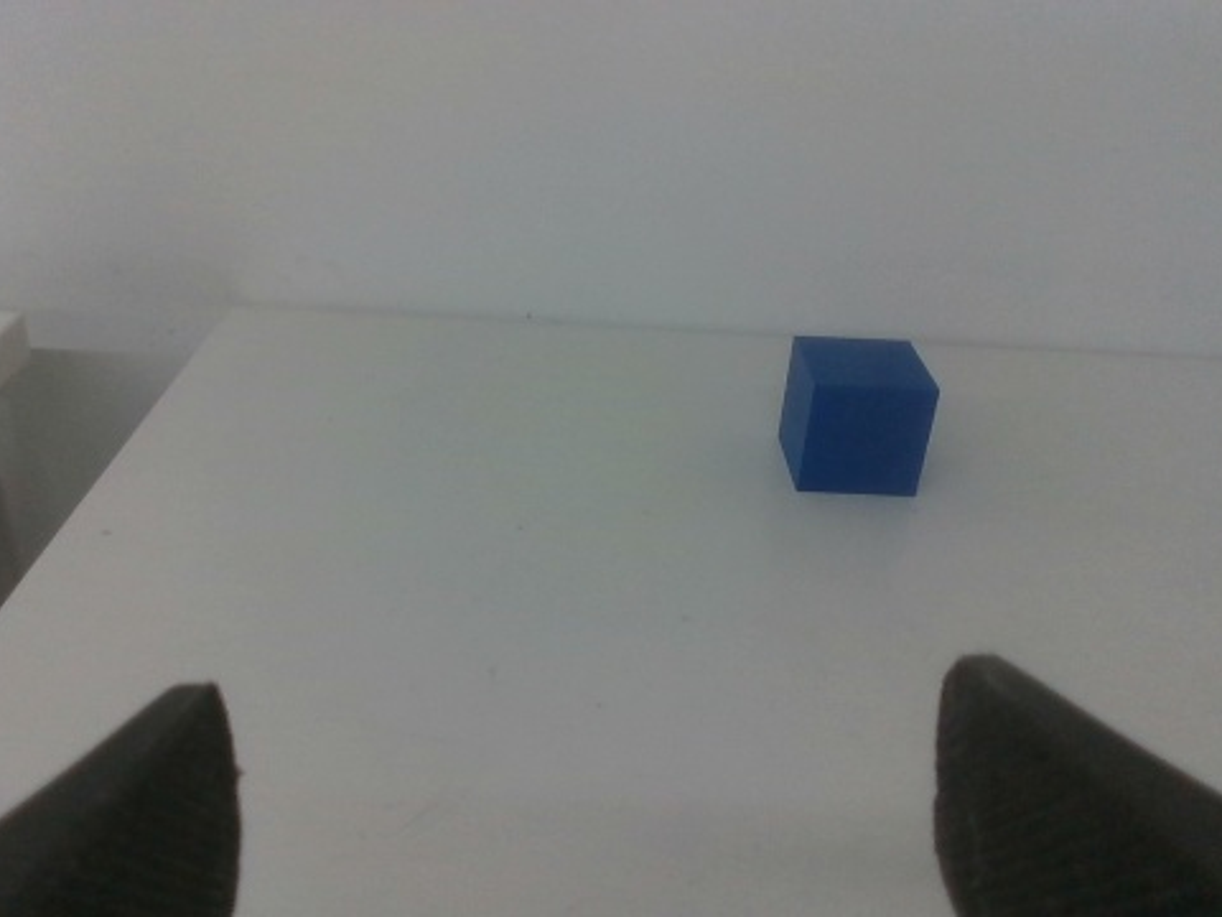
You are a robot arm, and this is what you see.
1. Is the blue cube at [861, 390] wider than 0.08 m in width?
(A) Yes
(B) No
B
2. Would the blue cube at [861, 390] have to shift to the right or to the left to be centred horizontally in the shot?
(A) right
(B) left
B
